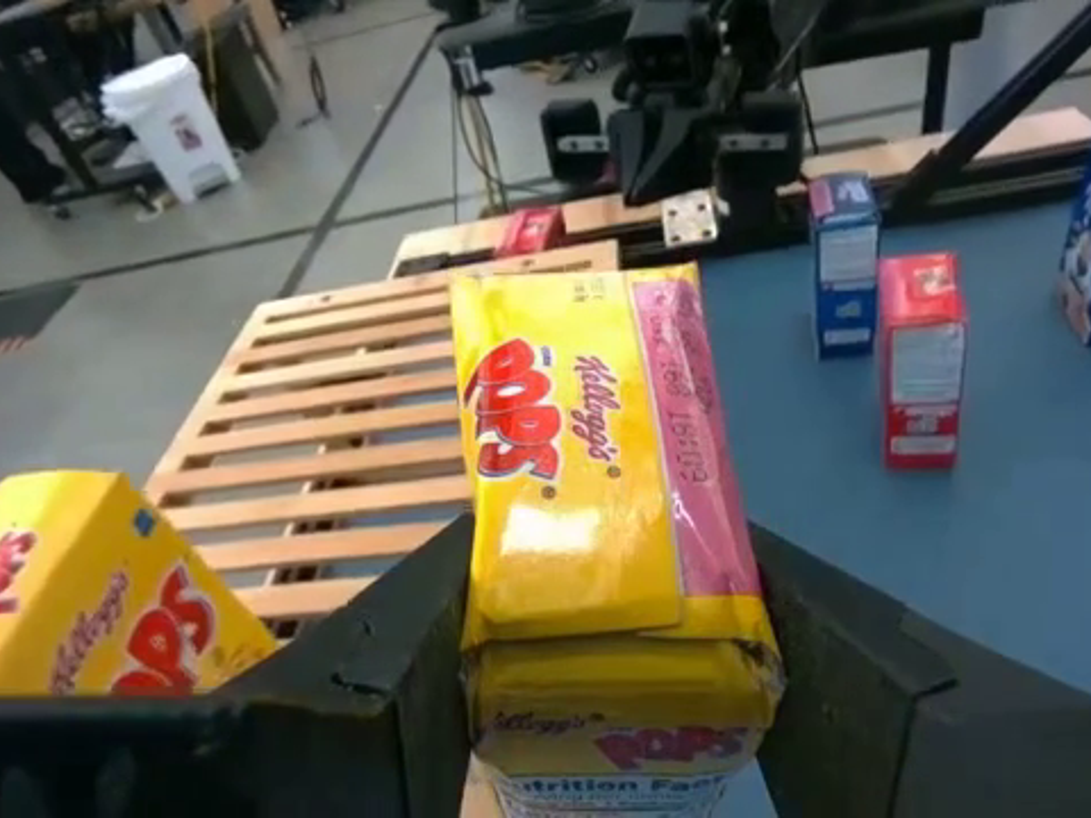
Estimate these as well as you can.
Q1. How far does the yellow cereal box located at x=623, y=662 lie from the point of view of this shot in inches? Tell me briefly.
A1. It's 3.1 inches away.

Q2. I'm wondering how far the red box located at x=921, y=298 is from the yellow cereal box located at x=623, y=662. (Unit: inches) Tell me briefly.
A2. Around 16.0 inches.

